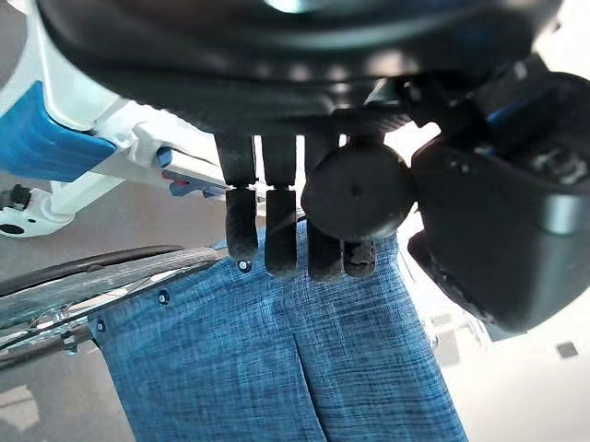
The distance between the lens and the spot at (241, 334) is 26.3 centimetres.
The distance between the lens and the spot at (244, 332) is 26.1 centimetres.
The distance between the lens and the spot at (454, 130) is 6.1 centimetres.
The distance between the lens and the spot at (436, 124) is 6.3 centimetres.
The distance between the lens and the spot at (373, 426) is 21.1 centimetres.
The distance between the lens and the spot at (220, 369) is 27.3 centimetres.
